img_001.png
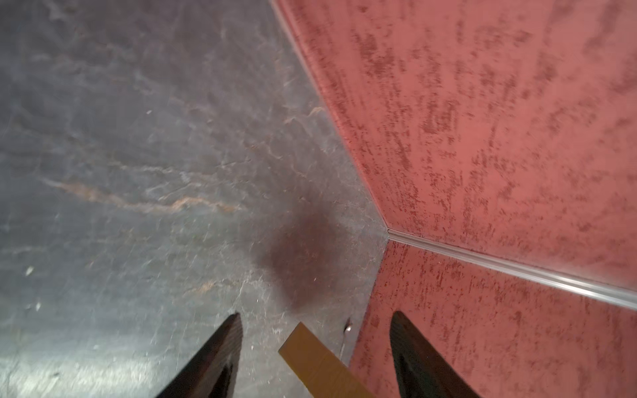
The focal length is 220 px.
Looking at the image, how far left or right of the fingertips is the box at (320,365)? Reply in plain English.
For the box at (320,365): 7 mm to the right.
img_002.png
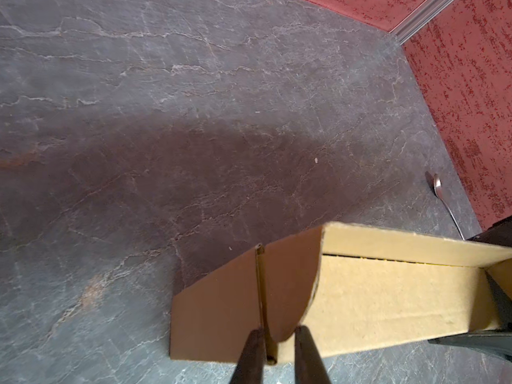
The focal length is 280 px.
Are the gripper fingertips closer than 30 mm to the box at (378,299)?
No
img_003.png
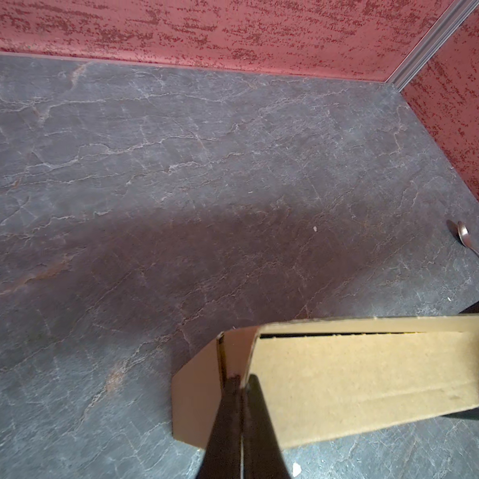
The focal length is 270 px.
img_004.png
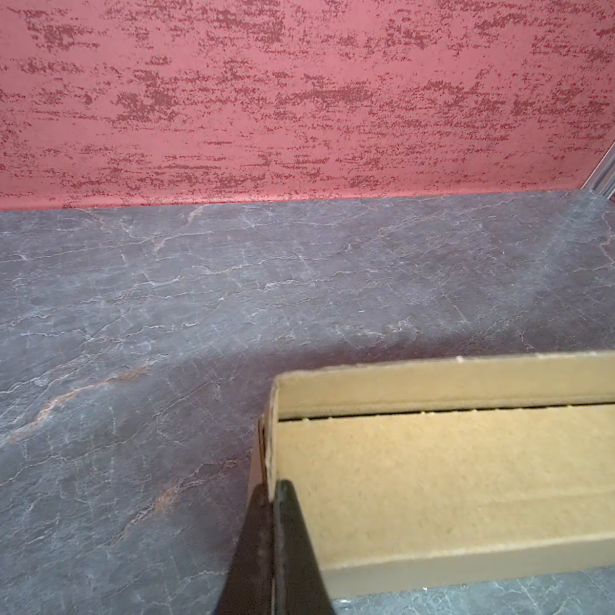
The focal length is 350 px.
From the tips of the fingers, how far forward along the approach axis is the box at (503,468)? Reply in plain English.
Close to 36 mm.
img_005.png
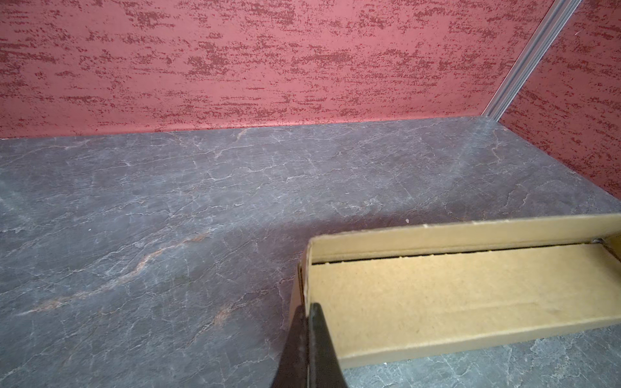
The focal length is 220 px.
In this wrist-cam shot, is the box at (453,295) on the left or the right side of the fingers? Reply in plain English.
I'd say right.
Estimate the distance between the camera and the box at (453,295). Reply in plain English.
Maybe 115 mm.
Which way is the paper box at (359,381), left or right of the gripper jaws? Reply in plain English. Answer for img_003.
Right, I think.
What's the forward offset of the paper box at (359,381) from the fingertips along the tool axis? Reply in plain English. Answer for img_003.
22 mm more.
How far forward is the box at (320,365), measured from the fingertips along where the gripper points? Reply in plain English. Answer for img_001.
Estimated 82 mm.
